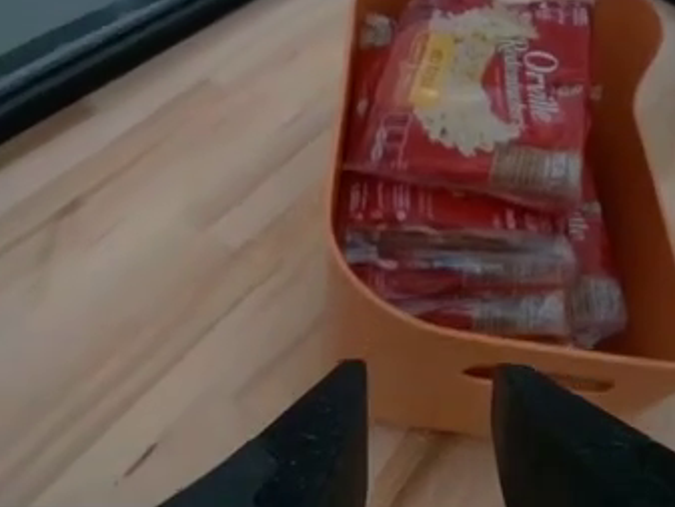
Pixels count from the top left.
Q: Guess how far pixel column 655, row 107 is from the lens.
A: 54.2 cm
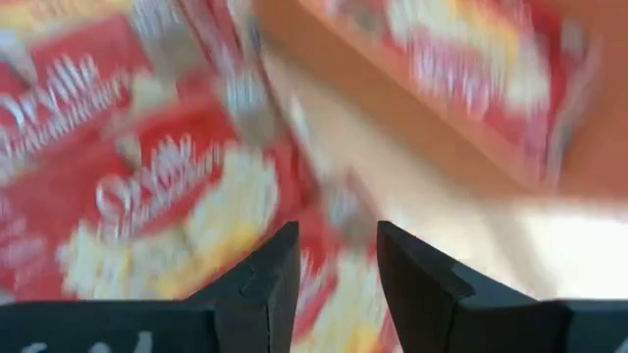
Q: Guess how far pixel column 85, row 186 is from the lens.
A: 15.5 cm
